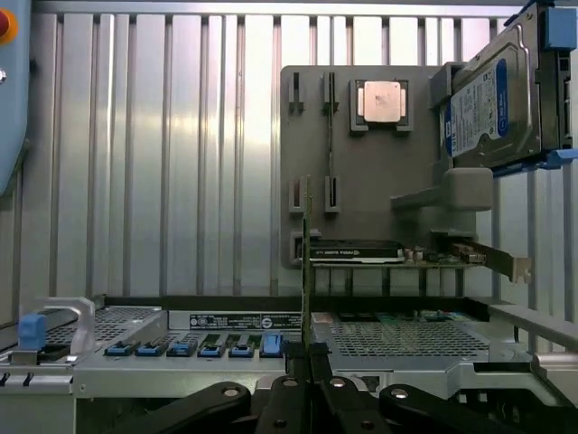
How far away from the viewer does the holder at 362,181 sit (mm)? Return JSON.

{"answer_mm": 374}

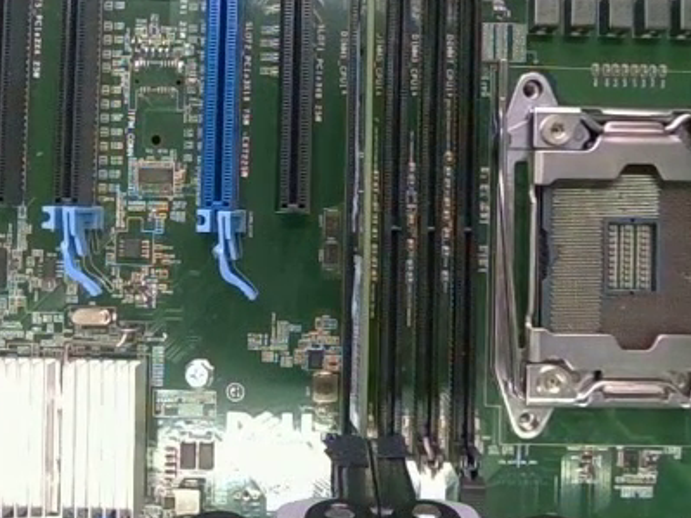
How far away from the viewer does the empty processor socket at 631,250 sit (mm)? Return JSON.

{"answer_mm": 196}

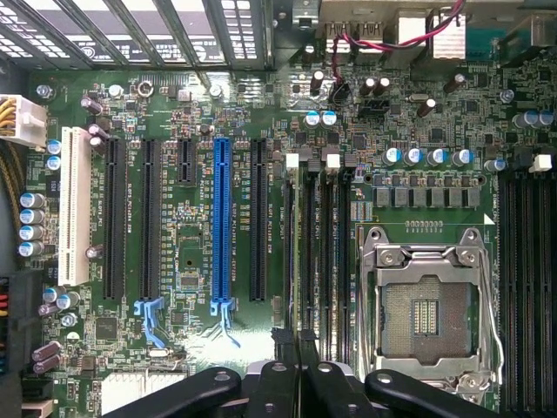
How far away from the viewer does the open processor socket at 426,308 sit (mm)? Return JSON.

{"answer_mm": 197}

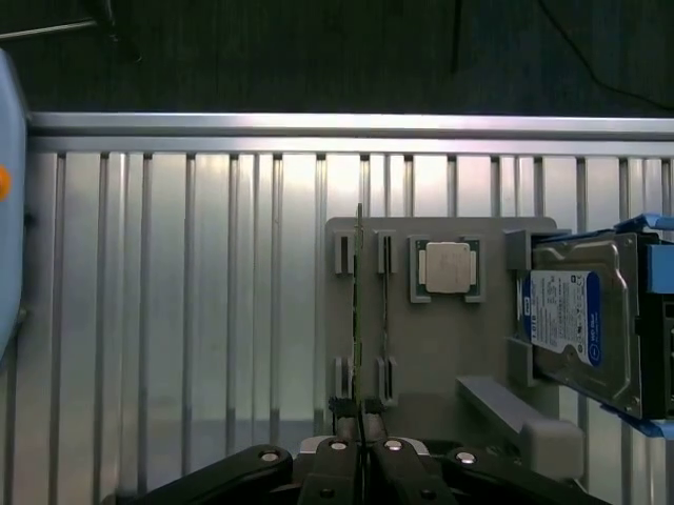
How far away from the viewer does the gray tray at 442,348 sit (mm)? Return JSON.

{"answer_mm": 364}

